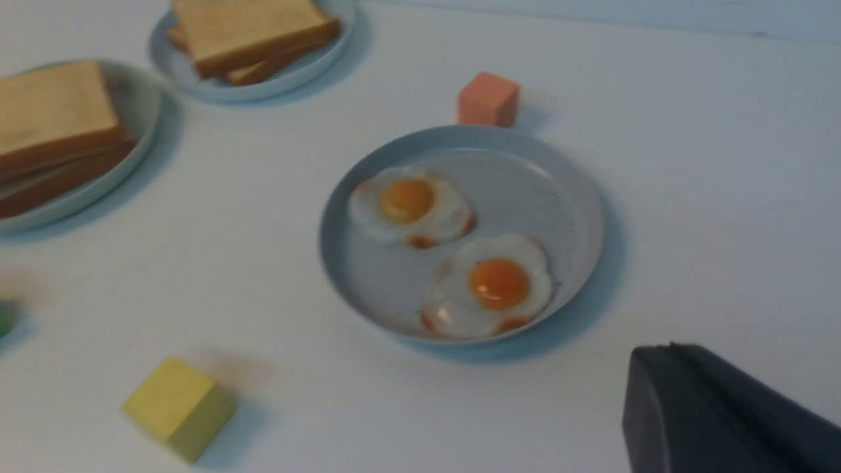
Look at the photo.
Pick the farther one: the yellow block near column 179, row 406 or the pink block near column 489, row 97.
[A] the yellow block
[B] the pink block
B

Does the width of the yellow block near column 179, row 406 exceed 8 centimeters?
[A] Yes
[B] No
B

